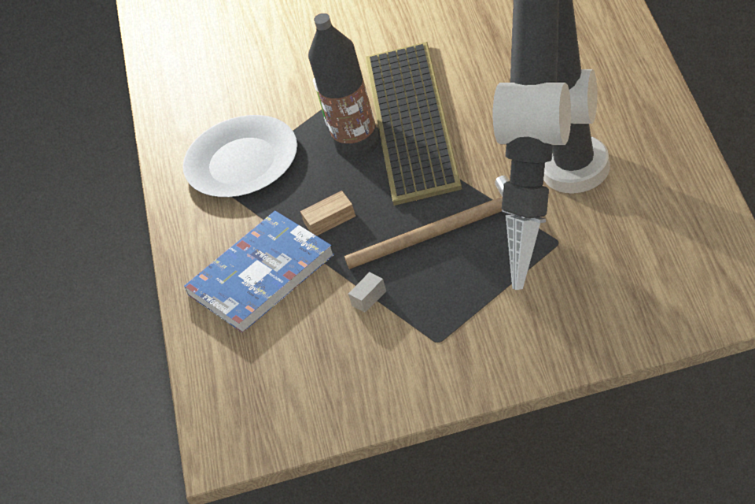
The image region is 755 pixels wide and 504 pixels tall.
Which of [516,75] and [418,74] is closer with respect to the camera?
[516,75]

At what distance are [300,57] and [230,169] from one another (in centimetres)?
34.1

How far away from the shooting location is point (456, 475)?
12.996 ft

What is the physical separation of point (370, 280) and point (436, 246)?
15.2 cm

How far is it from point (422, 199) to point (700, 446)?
3.215ft

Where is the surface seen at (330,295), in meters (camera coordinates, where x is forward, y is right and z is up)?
(3.203, -0.084, -0.078)

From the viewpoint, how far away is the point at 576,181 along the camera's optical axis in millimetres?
3231

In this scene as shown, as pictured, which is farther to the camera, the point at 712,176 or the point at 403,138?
the point at 403,138

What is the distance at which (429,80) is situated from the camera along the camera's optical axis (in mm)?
3526

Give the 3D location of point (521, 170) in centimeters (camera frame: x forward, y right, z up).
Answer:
(277.8, 22.3, 12.6)

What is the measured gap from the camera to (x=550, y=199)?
128.24 inches

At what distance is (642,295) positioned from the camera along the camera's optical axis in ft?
10.021

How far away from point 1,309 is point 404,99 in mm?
1578

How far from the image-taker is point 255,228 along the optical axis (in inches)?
130.80

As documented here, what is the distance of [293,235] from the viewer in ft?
10.794

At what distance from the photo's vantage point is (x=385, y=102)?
11.512 ft

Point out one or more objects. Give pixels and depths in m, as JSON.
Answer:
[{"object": "hammer", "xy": [429, 230], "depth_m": 3.231}, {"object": "plate", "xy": [240, 155], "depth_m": 3.506}]

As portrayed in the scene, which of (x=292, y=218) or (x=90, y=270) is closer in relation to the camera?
(x=292, y=218)
